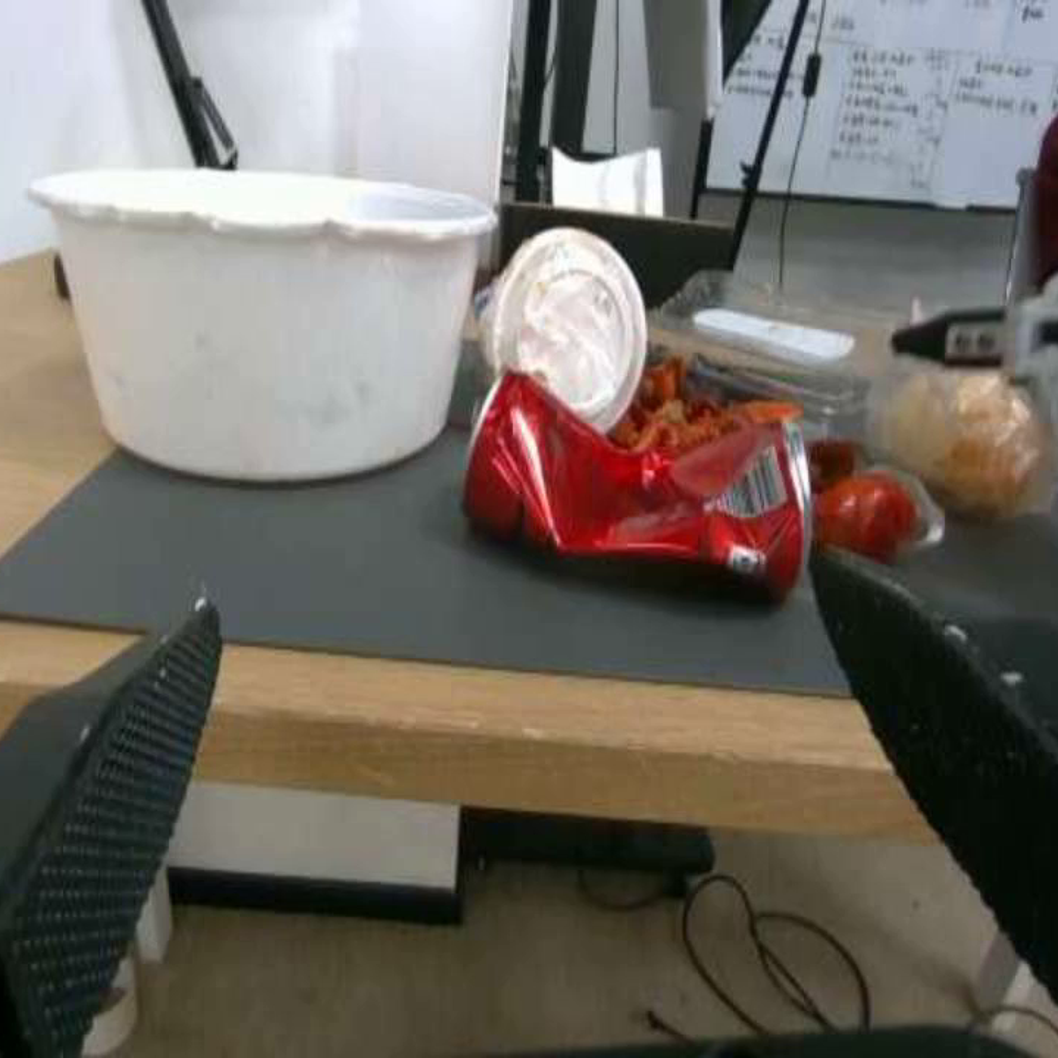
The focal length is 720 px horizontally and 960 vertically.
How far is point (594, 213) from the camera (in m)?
0.702
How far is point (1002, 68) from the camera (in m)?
2.429
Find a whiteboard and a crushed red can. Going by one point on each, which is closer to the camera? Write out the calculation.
Whiteboard: at (938, 97), depth: about 245.6 cm
Crushed red can: at (728, 504), depth: about 28.1 cm
Depths: 28.1 < 245.6
Closer: crushed red can
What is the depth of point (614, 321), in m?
0.396
